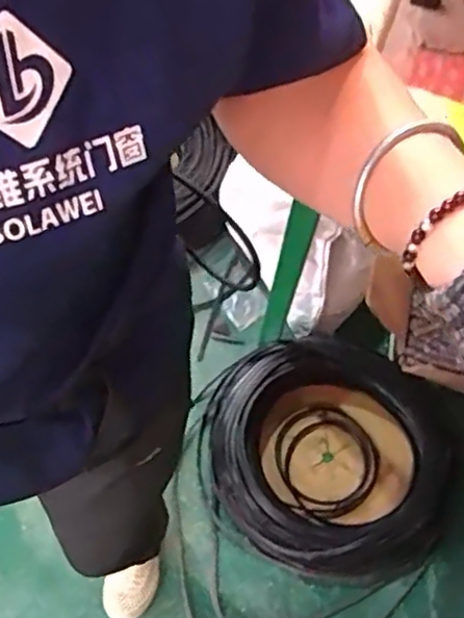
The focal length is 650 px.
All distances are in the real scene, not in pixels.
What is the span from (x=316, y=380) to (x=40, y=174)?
1.127 metres

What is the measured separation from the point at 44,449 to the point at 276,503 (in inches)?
33.59

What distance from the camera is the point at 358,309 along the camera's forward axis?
1.295 meters

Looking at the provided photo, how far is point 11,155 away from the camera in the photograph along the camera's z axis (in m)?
0.193

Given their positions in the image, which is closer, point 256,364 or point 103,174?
point 103,174

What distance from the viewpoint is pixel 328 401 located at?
1.274m

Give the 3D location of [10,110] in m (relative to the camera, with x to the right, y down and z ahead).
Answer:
(-0.060, -0.052, 0.188)

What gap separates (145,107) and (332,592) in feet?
3.673

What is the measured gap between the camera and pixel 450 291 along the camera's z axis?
267 mm

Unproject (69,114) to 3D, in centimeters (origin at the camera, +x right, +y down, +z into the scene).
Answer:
(-4.6, -5.3, 19.9)

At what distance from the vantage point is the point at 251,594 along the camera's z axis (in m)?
1.138

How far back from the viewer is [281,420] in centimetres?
126.2

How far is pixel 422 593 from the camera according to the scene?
1.157 metres

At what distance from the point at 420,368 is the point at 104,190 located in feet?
3.519

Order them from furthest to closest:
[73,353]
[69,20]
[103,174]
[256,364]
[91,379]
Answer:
1. [256,364]
2. [91,379]
3. [73,353]
4. [103,174]
5. [69,20]

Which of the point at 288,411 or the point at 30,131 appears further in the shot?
the point at 288,411

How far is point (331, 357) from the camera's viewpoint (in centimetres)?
129.3

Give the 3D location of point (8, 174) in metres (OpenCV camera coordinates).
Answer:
(-0.064, -0.037, 0.195)

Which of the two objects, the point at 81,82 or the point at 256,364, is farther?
the point at 256,364

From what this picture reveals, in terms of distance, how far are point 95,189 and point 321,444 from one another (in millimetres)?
1099

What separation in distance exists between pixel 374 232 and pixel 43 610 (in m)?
1.059

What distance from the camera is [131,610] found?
3.631 ft

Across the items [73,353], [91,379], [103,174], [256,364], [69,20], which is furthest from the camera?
[256,364]
